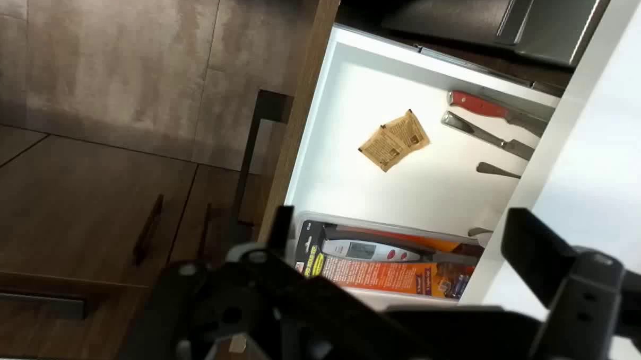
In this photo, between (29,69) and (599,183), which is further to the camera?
(29,69)

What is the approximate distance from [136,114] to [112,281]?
68.0 cm

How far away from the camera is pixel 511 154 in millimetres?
603

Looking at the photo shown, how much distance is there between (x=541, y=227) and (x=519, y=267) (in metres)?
0.020

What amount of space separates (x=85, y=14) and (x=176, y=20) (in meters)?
0.229

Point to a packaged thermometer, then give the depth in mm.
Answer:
(386, 264), 615 mm

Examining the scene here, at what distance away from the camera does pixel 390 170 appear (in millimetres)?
579

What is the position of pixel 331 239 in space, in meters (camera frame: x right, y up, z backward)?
(0.017, -0.090, -0.582)

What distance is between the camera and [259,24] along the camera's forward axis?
44.39 inches

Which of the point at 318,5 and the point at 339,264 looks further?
the point at 339,264

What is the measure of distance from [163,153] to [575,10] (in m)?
1.114

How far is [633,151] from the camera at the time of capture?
48.3 centimetres

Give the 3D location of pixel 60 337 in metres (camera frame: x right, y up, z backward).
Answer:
(-0.342, -0.208, -0.516)

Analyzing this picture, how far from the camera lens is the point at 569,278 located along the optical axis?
9.8 cm

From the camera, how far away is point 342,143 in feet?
1.801

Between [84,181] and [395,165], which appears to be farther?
[84,181]

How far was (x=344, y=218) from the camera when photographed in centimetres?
59.7

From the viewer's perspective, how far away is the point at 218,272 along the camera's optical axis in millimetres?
116
